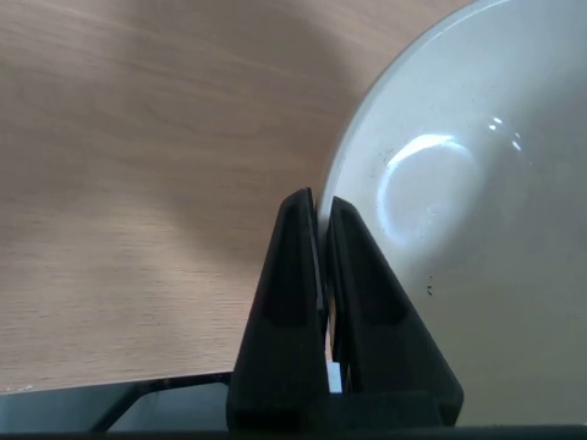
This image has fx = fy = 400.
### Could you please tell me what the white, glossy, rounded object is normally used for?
Holding or serving food

### Now find how far the spot at pixel (66, 170) is from the spot at pixel (27, 203). Use m.
~0.018 metres

### depth of the spot at pixel (495, 322)
Use m.
~0.189 metres

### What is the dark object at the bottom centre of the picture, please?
It is a black two-fingered gripper.

### So how far is the bowl located at (510, 209) from the spot at pixel (54, 83), in m?
~0.206 metres

### how far past the spot at pixel (110, 175) is the bowl located at (510, 209), depth-wise
Use m.
~0.042 metres

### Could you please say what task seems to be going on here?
Gripping a bowl by its rim

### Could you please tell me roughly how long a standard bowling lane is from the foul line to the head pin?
About 18 metres (60 feet)

